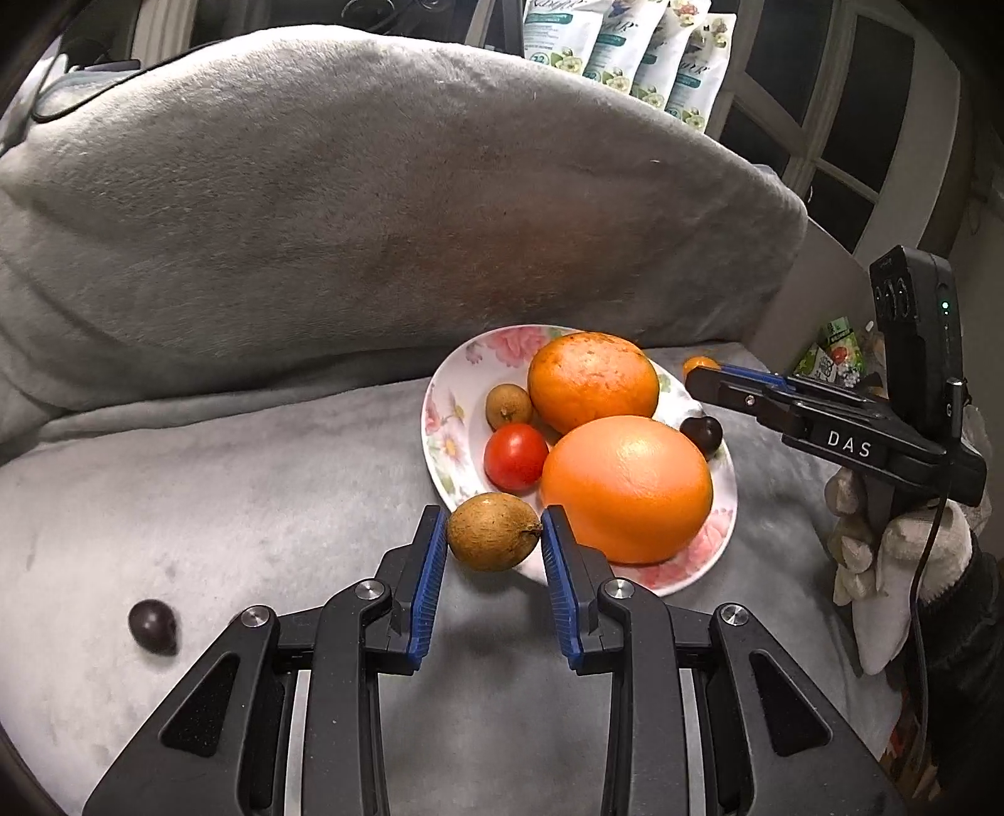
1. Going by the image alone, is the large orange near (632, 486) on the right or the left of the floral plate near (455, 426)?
right
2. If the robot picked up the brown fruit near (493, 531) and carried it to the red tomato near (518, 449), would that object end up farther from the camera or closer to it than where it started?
farther
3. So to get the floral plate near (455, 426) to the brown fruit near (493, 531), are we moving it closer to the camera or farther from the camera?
closer
